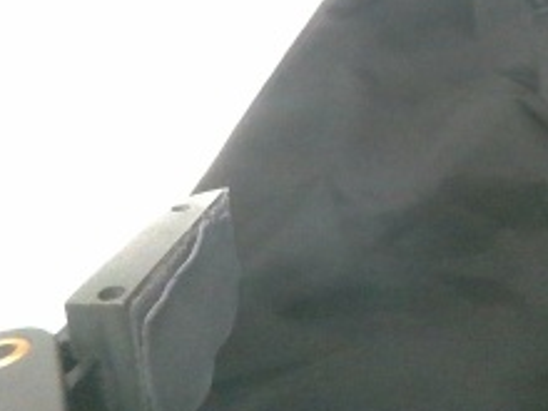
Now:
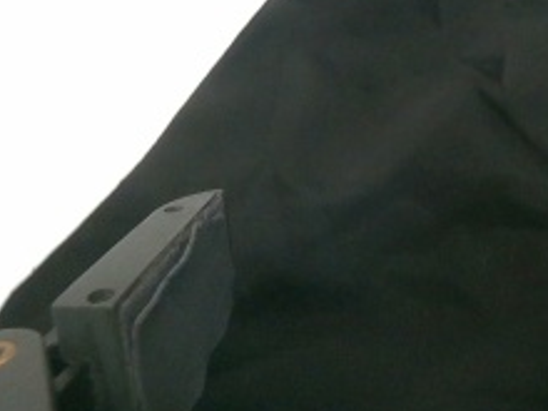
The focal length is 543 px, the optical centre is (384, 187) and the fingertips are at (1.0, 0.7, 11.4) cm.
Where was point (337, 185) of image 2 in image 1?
[389, 193]
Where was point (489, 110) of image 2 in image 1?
[527, 119]
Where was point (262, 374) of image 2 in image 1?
[321, 371]
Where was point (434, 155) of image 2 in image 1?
[478, 163]
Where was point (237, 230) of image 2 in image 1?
[295, 237]
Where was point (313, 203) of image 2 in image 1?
[368, 210]
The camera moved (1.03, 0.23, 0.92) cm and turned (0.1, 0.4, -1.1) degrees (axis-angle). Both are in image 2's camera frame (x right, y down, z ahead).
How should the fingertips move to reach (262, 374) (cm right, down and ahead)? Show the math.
Match in image 1: (321, 371)
Lens distortion: small
Corrected for the turn = (321, 371) rotated by (-0.1, -0.4, 1.1) degrees = (314, 371)
Disparity in x = 314 − 262 = 52 px
Pixels from centre = 314 − 384 = -70 px
Depth = (focal length × move right − pixels from centre × move ahead) / disparity = (543 × 1.03 − (-70) × 0.92) / 52 = (559.29 − (-64.4)) / 52 = 623.69 / 52 = 12.0 cm
Right of the camera = (x − centre x) × depth / focal length = (262 − 384) × 12.0 / 543 = -2.7 cm
Down from the camera = (y − centre y) × depth / focal length = (374 − 187) × 12.0 / 543 = 4.1 cm
From the fingertips = (right, down, depth) − fingertips = (-2.7, 4.1, 12.0) − (1.0, 0.7, 11.4) = (-3.7, 3.4, 0.6) cm
Is that point where the fingertips would close? no
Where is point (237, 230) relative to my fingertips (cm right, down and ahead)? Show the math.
Match in image 1: (295, 237)
Lens distortion: small
Corrected for the turn = (295, 237) rotated by (-0.1, -0.4, 1.1) degrees = (290, 236)
Disparity in x = 290 − 237 = 53 px
Pixels from centre = 290 − 384 = -94 px
Depth = (focal length × move right − pixels from centre × move ahead) / disparity = (543 × 1.03 − (-94) × 0.92) / 53 = (559.29 − (-86.48)) / 53 = 645.77 / 53 = 12.2 cm
Right of the camera = (x − centre x) × depth / focal length = (237 − 384) × 12.2 / 543 = -3.3 cm
Down from the camera = (y − centre y) × depth / focal length = (230 − 187) × 12.2 / 543 = 1.0 cm
From the fingertips = (right, down, depth) − fingertips = (-3.3, 1.0, 12.2) − (1.0, 0.7, 11.4) = (-4.3, 0.3, 0.8) cm
Is that point where the fingertips would close? maybe
